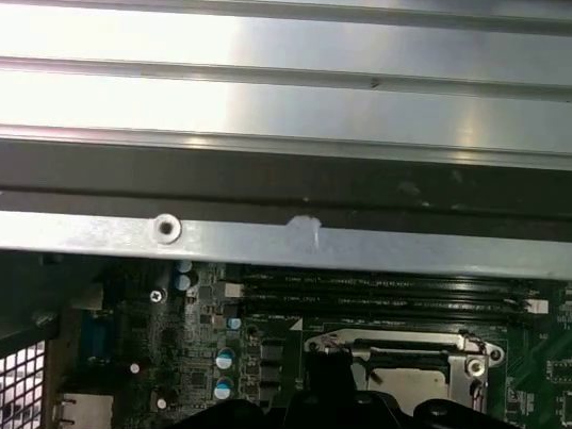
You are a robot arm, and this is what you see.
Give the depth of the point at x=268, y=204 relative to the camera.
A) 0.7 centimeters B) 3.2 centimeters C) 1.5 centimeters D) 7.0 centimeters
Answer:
D
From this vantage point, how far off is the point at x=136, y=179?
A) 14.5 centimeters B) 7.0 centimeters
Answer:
B
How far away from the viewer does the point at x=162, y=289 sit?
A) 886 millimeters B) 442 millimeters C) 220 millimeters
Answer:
C
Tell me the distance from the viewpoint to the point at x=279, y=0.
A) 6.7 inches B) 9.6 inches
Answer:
B
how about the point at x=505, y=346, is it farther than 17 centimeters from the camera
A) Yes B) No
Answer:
A
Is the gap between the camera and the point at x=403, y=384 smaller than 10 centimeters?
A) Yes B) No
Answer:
B
